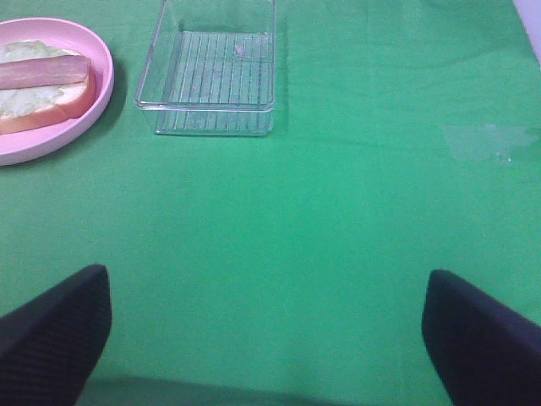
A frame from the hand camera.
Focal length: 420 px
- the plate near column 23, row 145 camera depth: 41.6 cm
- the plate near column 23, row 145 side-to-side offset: left: 23.5 cm
